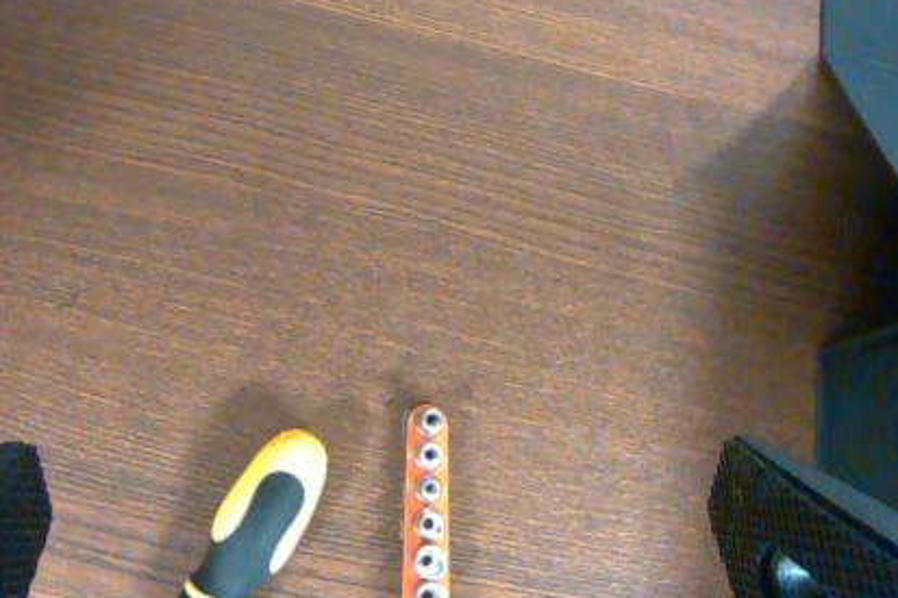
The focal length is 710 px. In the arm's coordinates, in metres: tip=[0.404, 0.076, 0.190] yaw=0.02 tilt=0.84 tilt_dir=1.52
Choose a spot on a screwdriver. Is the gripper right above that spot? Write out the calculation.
Screwdriver: pixel (275, 496)
Spot straight below the gripper: (344, 497)
Gap right in the picture ≈ -0.025 m
Gap up in the picture ≈ 0.000 m
Picture right, in the arm's axes = (cos(yaw), sin(yaw)) = (cos(0.02), sin(0.02)) = (1.000, 0.020)
Picture up, in the arm's axes = (-sin(yaw), cos(yaw)) = (-0.020, 1.000)
Move = gap right · picture right + gap up · picture up = -0.025 · (1.000, 0.020) + 0.000 · (-0.020, 1.000) = (-0.025, -0.001) m
New position = tip + move = (0.404, 0.076) + (-0.025, -0.001) = (0.379, 0.075) m
Distance to move = √((-0.025)² + (-0.001)²) = 0.025 m
Lined up (within 0.02 m)? 0.025 ≥ 0.02, so no
